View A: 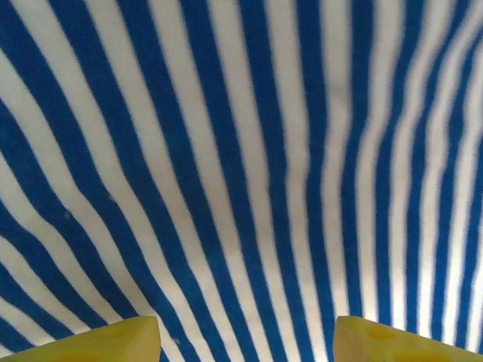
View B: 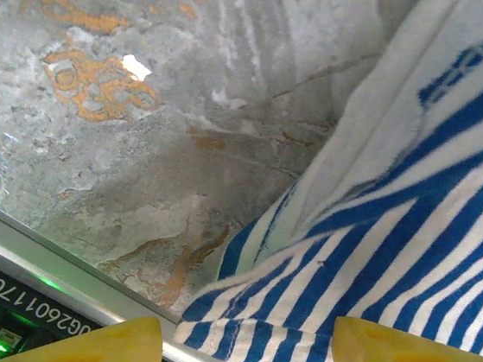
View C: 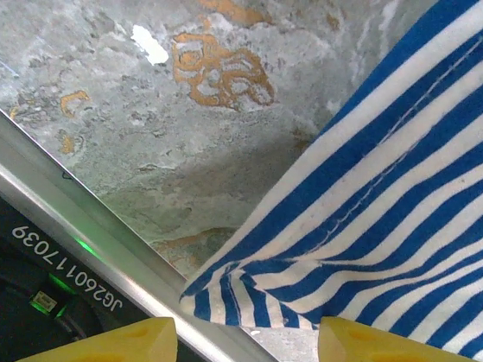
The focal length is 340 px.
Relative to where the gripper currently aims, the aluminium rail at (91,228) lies 0.05 metres left and 0.02 metres up.
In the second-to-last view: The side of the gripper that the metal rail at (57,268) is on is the left.
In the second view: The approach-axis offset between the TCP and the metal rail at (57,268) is 0.02 metres.
